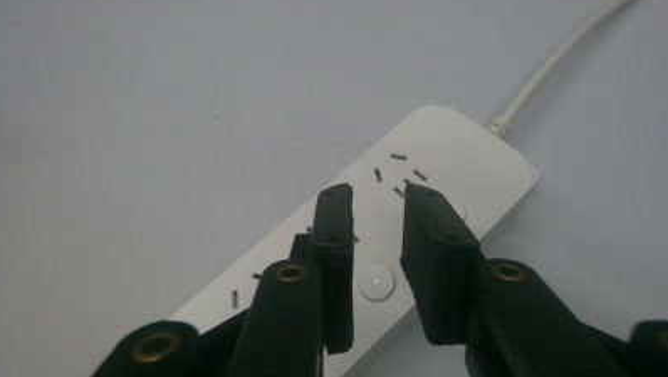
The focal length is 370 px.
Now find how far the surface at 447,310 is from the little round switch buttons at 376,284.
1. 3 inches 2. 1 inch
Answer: 1
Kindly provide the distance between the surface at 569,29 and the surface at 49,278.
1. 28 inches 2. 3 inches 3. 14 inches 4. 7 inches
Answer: 3
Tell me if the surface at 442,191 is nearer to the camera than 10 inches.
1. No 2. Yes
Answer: 2
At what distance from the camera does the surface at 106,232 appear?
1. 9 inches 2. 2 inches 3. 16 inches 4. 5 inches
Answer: 1
